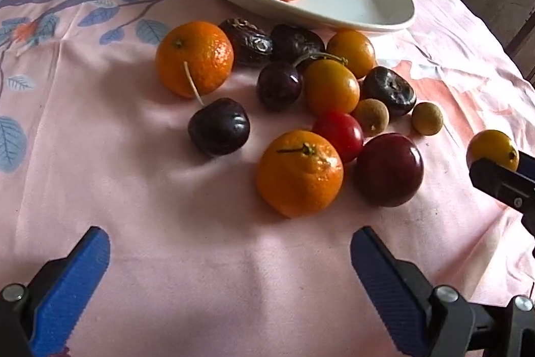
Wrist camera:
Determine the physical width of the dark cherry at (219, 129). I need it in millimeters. 30
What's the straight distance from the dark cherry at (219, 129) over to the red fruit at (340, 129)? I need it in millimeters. 62
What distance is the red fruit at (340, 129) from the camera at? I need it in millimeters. 154
